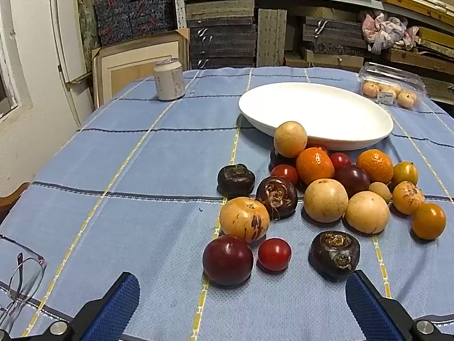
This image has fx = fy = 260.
Planning a pinch grasp on the tan round fruit at x=326, y=200: how wide is it? I need it in inches. Answer in a sentence. To fit around the tan round fruit at x=326, y=200, the fingers should spread 1.7 inches.
the depth at the tan round fruit at x=326, y=200? I need it in inches. Answer in a sentence. In camera coordinates, the tan round fruit at x=326, y=200 has a depth of 9.2 inches.
In terms of depth, which comes first from the camera: the white plate or the orange tomato at x=313, y=162? Answer in a sentence. Of the two, the white plate and the orange tomato at x=313, y=162, the one nearest the camera is the orange tomato.
